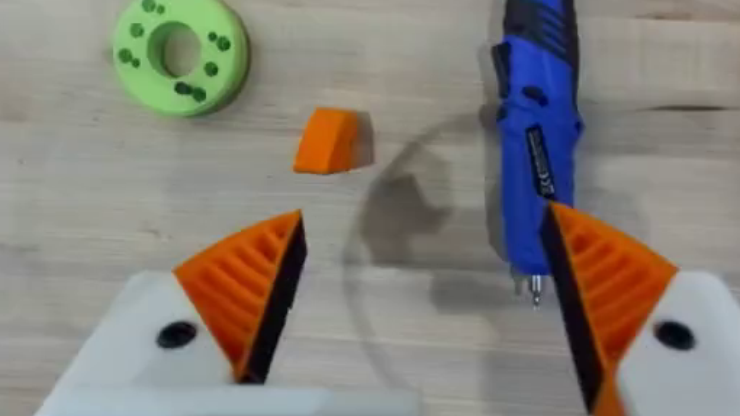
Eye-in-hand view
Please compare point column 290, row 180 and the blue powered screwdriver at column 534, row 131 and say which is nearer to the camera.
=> The blue powered screwdriver at column 534, row 131.
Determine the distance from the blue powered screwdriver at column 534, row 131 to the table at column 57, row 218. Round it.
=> 14 inches.
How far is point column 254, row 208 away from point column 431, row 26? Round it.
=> 7 inches.
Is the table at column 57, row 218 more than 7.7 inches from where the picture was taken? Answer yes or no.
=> Yes.
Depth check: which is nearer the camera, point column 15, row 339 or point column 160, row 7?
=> Point column 160, row 7.
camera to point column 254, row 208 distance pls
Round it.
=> 15 inches.
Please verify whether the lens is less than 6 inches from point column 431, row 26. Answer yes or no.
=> No.
